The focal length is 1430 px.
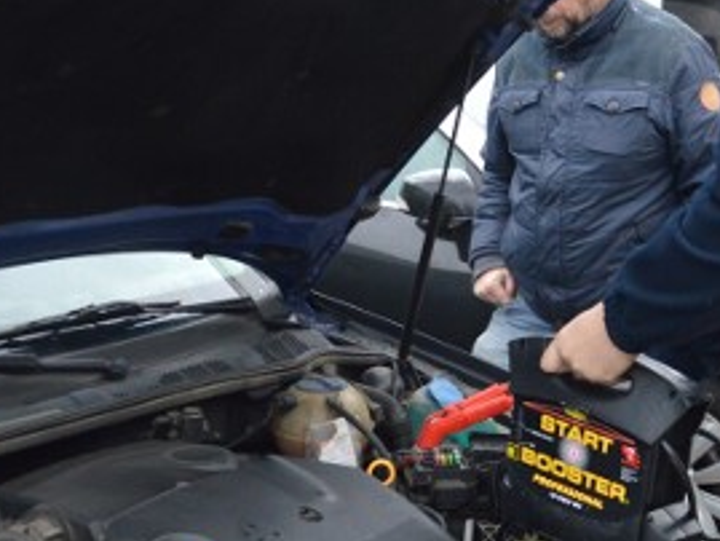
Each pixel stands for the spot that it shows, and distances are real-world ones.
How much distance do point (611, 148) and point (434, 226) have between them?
0.88m

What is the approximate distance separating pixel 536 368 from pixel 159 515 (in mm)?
643

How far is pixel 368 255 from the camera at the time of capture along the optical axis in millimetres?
4544

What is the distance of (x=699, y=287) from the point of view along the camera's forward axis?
80.3 inches

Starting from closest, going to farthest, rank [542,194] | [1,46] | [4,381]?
[1,46] < [4,381] < [542,194]

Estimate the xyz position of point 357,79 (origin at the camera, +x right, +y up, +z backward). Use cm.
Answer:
(0, 36, -264)

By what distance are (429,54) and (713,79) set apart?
3.96 ft

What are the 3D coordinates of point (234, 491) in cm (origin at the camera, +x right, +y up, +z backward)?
(-21, -36, -236)

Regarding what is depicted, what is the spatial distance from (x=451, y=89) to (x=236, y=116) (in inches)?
17.3

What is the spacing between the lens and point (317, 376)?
2999 millimetres

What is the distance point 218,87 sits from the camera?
97.7 inches

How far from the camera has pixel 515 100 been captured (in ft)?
12.3

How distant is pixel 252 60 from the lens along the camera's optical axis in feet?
8.08

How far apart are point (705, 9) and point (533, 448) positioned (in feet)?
14.2

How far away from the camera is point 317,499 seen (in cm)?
238

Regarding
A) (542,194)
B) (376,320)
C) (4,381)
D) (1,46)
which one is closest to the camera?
(1,46)

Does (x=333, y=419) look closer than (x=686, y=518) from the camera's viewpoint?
No

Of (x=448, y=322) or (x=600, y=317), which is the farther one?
(x=448, y=322)

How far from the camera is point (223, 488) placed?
2373mm

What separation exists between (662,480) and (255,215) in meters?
1.06

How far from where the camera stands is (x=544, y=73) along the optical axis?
3.70m

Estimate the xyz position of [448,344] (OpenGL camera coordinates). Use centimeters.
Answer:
(28, -23, -443)

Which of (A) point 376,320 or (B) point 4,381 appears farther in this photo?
(A) point 376,320
